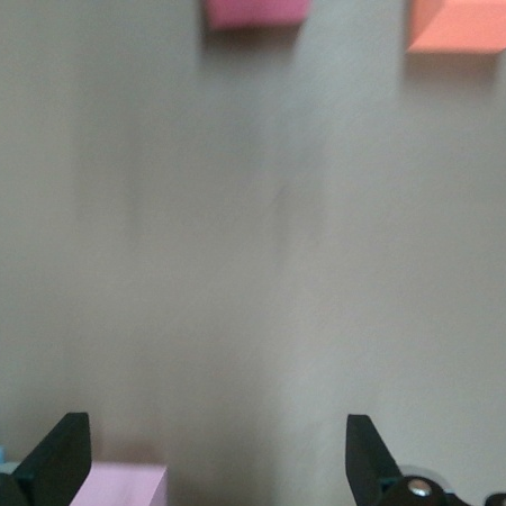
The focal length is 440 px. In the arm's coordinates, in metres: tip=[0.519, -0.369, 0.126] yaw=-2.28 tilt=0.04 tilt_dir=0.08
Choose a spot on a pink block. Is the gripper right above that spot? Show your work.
Pink block: at (113, 499)
Spot straight below the gripper: (236, 354)
Offset right in the picture ≈ -0.076 m
Offset up in the picture ≈ -0.081 m
Picture right, in the arm's axes = (cos(yaw), sin(yaw)) = (cos(-2.28), sin(-2.28)) = (-0.651, -0.759)
Picture up, in the arm's axes = (-sin(yaw), cos(yaw)) = (0.759, -0.651)
Move = offset right × picture right + offset up × picture up = -0.076 × (-0.651, -0.759) + (-0.081) × (0.759, -0.651) = (-0.012, 0.110) m
Target = tip + move = (0.519, -0.369) + (-0.012, 0.110) = (0.507, -0.259) m
Distance to move = √((-0.012)² + 0.110²) = 0.111 m
Lined up (within 0.02 m)? 0.111 ≥ 0.02, so no
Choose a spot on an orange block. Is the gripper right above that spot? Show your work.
Orange block: at (478, 23)
Spot straight below the gripper: (236, 354)
Offset right in the picture ≈ 0.144 m
Offset up in the picture ≈ 0.196 m
Picture right, in the arm's axes = (cos(yaw), sin(yaw)) = (cos(-2.28), sin(-2.28)) = (-0.651, -0.759)
Picture up, in the arm's axes = (-sin(yaw), cos(yaw)) = (0.759, -0.651)
Move = offset right × picture right + offset up × picture up = 0.144 × (-0.651, -0.759) + 0.196 × (0.759, -0.651) = (0.055, -0.237) m
Target = tip + move = (0.519, -0.369) + (0.055, -0.237) = (0.574, -0.606) m
Distance to move = √(0.055² + (-0.237)²) = 0.243 m
Lined up (within 0.02 m)? 0.243 ≥ 0.02, so no
